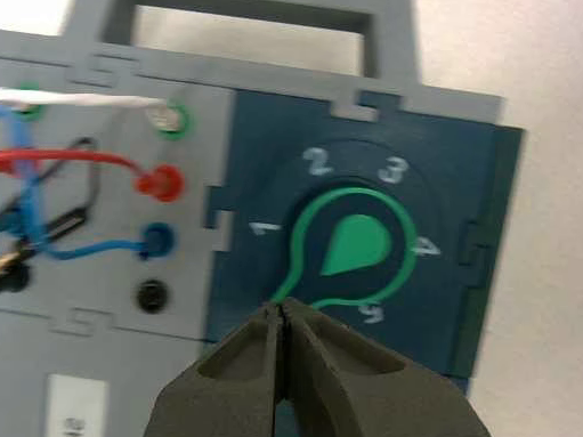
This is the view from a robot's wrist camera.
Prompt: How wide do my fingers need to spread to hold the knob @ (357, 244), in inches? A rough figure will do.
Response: 2 inches

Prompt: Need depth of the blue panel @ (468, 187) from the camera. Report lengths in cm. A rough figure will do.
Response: 19 centimetres

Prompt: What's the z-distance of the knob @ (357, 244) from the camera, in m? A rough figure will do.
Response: 0.17 metres

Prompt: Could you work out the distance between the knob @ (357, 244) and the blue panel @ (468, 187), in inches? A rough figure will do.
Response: 2 inches

